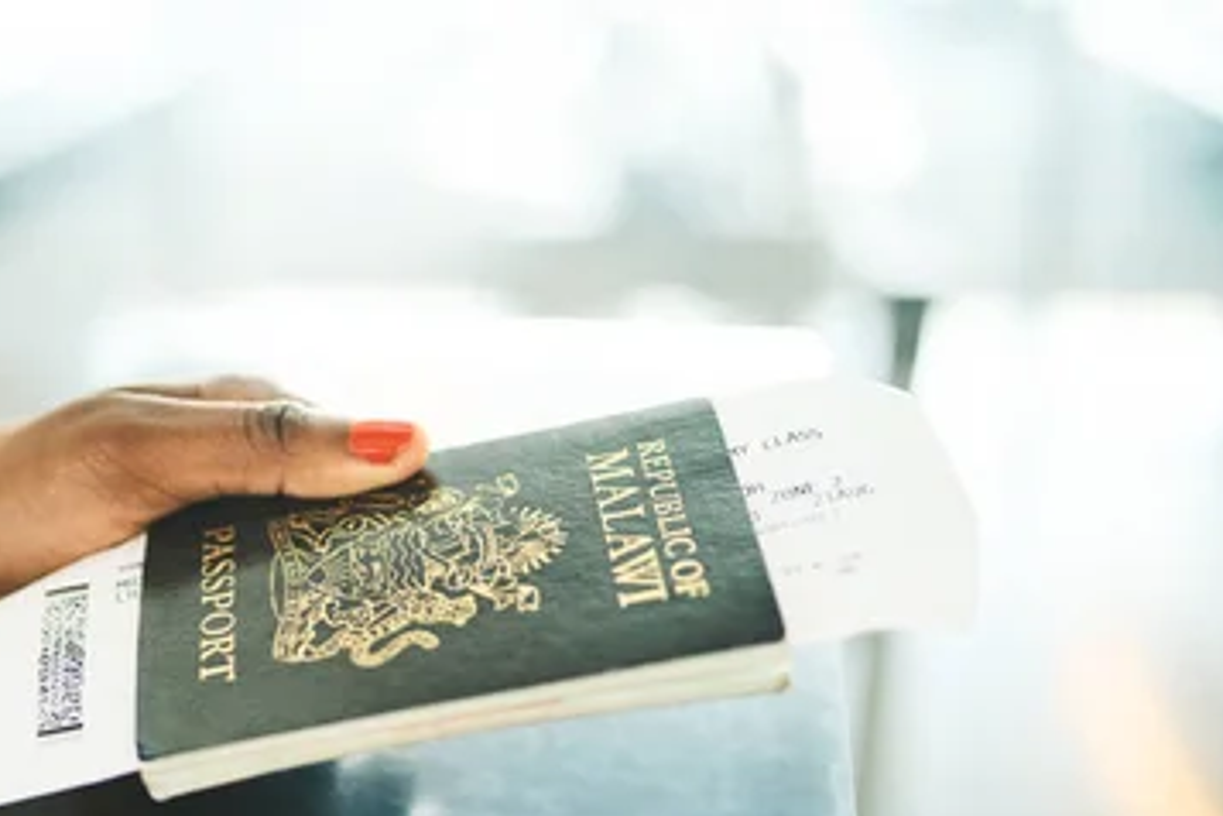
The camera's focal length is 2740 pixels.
Q: Estimate the true distance between the passport cover at (453, 581) and the white paper ticket at (796, 485).
A: Roughly 2.8 inches
Q: What's the 3D distance the point at (196, 430) to the point at (426, 639)?
A: Roughly 3.5 inches
Q: Is the separation between the passport cover at (453, 581) and the camera under 11 inches? (Y/N)
A: N
Q: Between the point at (457, 594) and the point at (813, 735), how far is it?
A: Roughly 3.6 inches
Q: what depth is the white paper ticket at (796, 485) at
A: Roughly 21.4 inches
Q: Depth reading at the point at (426, 639)?
A: Roughly 20.7 inches
